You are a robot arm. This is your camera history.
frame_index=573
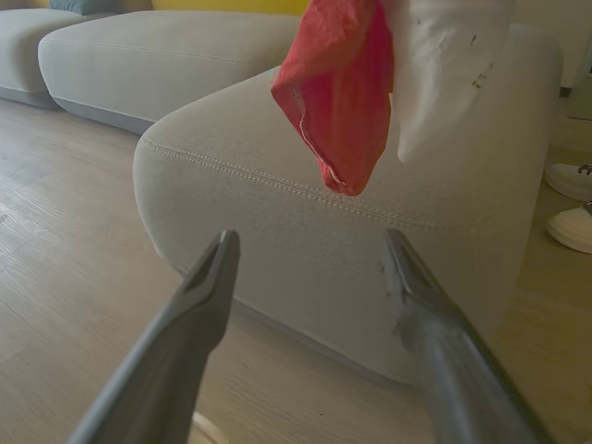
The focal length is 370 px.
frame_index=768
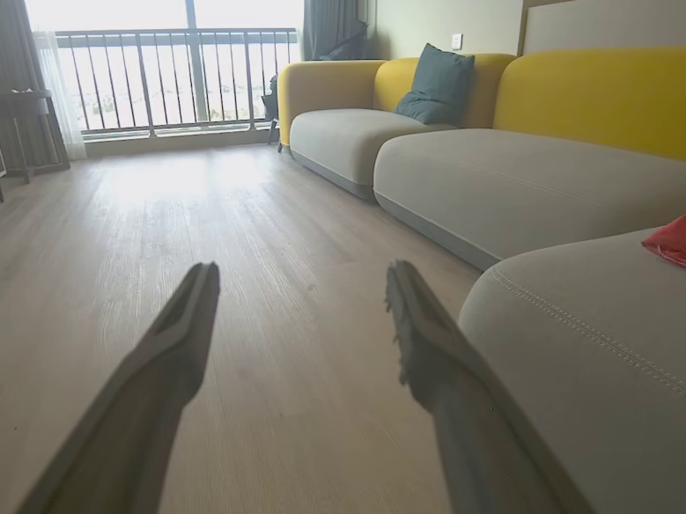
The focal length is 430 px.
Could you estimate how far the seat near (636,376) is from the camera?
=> Roughly 46.5 centimetres
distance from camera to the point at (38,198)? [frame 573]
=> Roughly 104.8 centimetres
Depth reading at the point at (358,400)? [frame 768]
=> Roughly 87.5 centimetres
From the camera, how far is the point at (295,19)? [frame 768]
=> Roughly 333.0 centimetres
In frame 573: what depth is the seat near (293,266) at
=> Roughly 45.2 centimetres
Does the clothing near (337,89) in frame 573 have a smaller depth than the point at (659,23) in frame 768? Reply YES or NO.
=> YES
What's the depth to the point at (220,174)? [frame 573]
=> Roughly 47.5 centimetres
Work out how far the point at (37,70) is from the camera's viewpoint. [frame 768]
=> Roughly 260.2 centimetres
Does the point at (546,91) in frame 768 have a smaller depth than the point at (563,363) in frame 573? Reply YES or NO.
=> NO
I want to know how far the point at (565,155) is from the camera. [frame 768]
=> Roughly 121.9 centimetres
